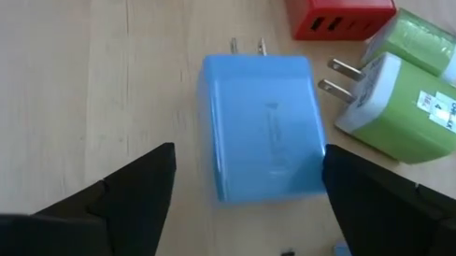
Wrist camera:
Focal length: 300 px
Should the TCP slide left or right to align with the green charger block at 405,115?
right
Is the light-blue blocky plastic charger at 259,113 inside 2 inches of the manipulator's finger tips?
yes
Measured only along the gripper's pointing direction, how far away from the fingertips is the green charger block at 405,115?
1.1 centimetres
